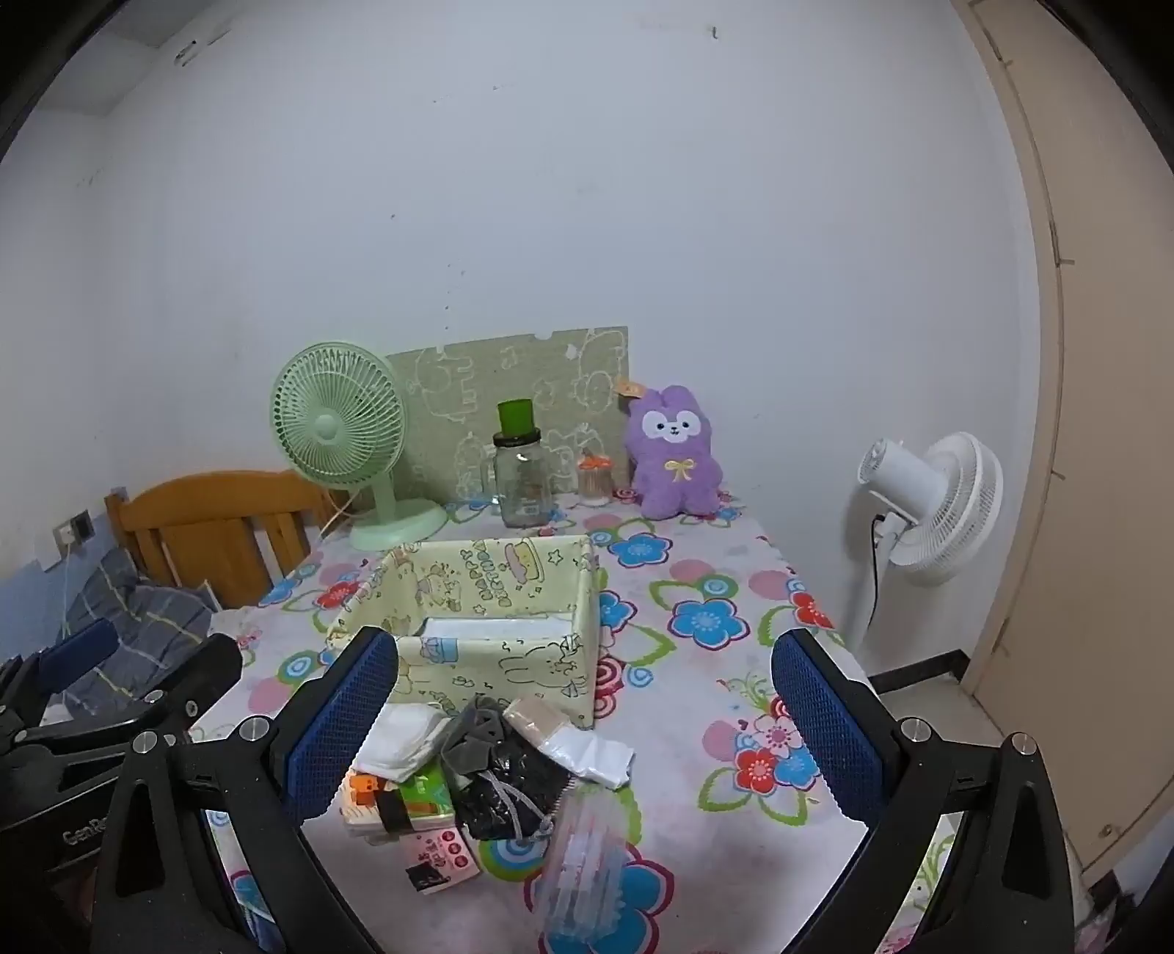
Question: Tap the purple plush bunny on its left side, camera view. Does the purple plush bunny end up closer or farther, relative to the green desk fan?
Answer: farther

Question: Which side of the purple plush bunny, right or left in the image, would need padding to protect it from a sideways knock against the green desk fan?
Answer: left

